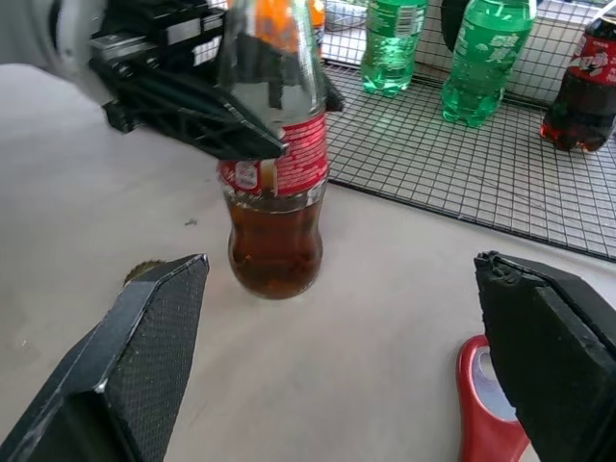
Query: Check which of the spot at (100, 276) and the bottle @ (274, 192) is farther from the camera.
Result: The spot at (100, 276).
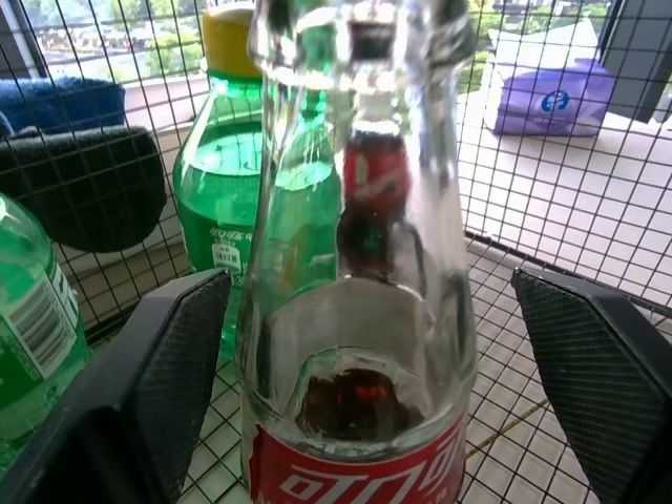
Query: Check which of the spot at (44, 296) and the spot at (205, 319) is farther from the camera.
Result: The spot at (44, 296).
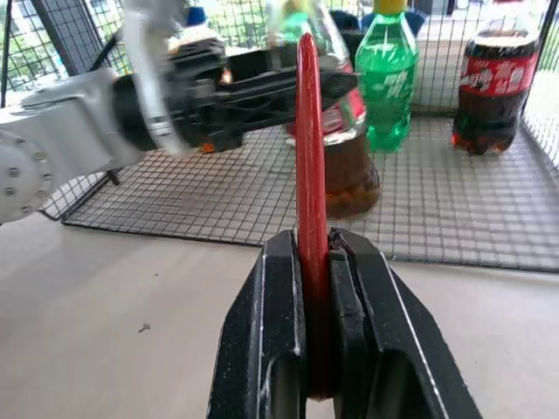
Query: Check which of the spot at (448, 204) and the red bottle opener @ (307, 149) is farther from the camera.
Result: The spot at (448, 204).
